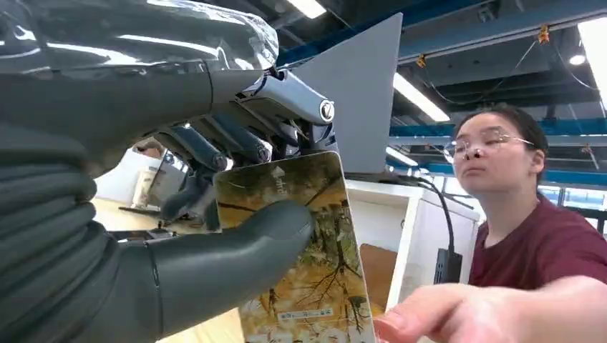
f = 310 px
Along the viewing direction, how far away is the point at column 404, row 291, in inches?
14.0 in
